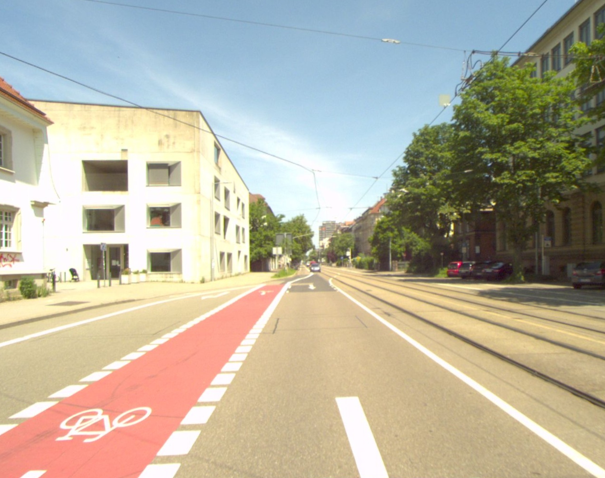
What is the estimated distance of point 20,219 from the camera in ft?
63.0

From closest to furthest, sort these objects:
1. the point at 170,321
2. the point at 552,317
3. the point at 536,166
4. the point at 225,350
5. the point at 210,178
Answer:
the point at 225,350, the point at 552,317, the point at 170,321, the point at 536,166, the point at 210,178

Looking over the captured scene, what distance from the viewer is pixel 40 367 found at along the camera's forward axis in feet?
25.3

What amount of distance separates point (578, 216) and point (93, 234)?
3644 centimetres

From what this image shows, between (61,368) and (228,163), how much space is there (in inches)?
1632

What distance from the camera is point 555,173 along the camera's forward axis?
24381mm

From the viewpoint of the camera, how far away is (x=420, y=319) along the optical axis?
11.7m

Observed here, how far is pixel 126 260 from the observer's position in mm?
36918

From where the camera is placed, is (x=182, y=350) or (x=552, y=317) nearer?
(x=182, y=350)

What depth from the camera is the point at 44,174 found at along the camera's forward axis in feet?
67.0

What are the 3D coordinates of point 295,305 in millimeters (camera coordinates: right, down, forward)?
(-231, 2587, 16692)

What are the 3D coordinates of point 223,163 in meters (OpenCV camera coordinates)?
(-7.72, -7.33, 44.25)

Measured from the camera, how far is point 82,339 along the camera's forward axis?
1049cm

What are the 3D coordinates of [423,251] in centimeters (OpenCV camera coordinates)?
(1536, 170, 5376)

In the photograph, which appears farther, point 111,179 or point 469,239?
point 469,239

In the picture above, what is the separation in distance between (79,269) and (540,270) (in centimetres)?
3743

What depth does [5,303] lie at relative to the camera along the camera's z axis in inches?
700

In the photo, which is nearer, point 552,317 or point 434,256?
point 552,317

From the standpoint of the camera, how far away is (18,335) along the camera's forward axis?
11.6m

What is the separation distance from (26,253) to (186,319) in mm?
10537

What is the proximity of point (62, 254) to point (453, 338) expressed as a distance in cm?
3396

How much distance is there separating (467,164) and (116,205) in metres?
26.8

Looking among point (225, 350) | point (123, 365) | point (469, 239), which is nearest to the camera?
point (123, 365)
